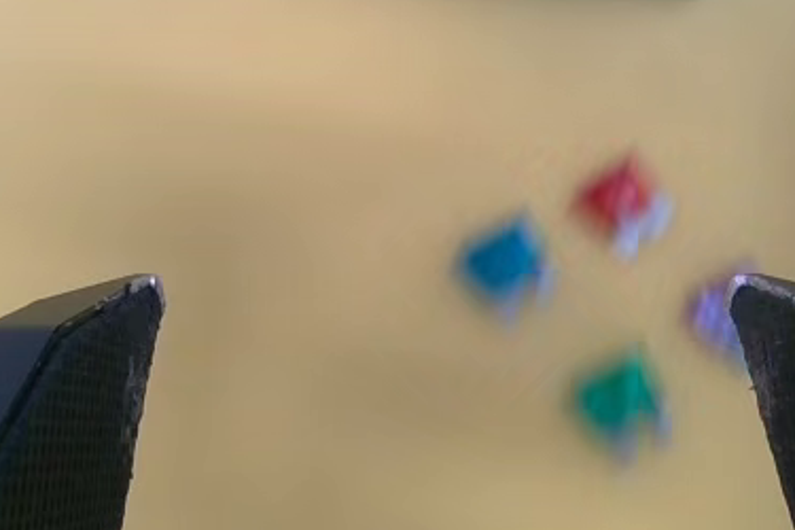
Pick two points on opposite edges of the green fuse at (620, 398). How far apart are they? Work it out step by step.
Physical size ≈ 1.6 cm
Endpoints: (602, 367), (639, 431)
Size in pixels = sqrt((639 - 602)^2 + (431 - 367)^2) = 74 px
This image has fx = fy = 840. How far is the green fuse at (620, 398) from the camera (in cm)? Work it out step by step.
Distance from the camera = focal length * physical size / size in pixels = 840 * 1.6 / 74 = 18.2 cm
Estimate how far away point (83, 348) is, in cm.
7.7
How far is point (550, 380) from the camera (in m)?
0.18
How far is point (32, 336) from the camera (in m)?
0.07
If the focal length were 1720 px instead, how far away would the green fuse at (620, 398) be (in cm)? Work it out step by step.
Distance from the camera = focal length * physical size / size in pixels = 1720 * 1.6 / 74 = 37.2 cm
